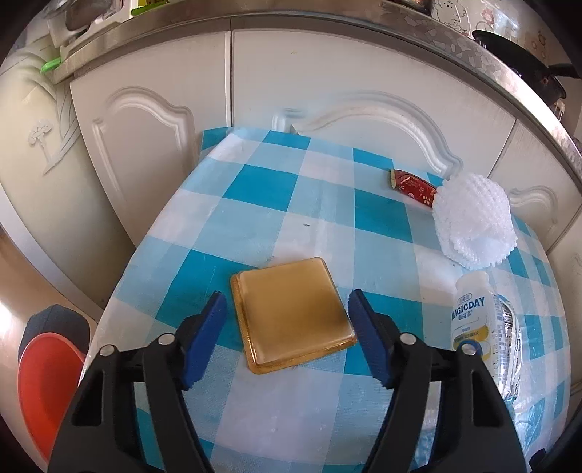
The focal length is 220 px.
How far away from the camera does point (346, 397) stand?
9.4 cm

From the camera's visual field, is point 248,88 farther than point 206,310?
Yes

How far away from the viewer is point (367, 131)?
0.25 m

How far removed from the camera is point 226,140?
24.1 cm

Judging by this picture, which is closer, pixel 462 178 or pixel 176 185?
pixel 462 178

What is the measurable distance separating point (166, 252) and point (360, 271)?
0.14 meters

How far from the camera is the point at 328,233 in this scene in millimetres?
168

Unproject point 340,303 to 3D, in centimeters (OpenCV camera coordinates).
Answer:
(3.0, 3.8, 12.3)

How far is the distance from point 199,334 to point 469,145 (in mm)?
367

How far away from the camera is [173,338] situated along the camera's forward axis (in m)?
0.07

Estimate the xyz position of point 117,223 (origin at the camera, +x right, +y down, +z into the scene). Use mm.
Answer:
(-577, -47, 594)

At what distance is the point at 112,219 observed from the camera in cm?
56.7

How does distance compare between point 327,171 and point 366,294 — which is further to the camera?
point 327,171

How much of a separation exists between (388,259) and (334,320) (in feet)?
0.24

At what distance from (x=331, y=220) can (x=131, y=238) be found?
2.172ft

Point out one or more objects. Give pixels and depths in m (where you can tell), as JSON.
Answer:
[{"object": "flat gold square tray", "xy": [294, 313], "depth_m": 0.116}, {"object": "blue-checked table", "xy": [276, 204], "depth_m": 0.183}, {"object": "plastic bottle", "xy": [472, 313], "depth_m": 0.095}, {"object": "white foam net", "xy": [472, 226]}, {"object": "red wrapper", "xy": [412, 184], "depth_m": 0.210}, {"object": "red bin", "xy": [47, 382]}]

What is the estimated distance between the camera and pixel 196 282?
0.13 m

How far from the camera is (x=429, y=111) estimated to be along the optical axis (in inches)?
8.15
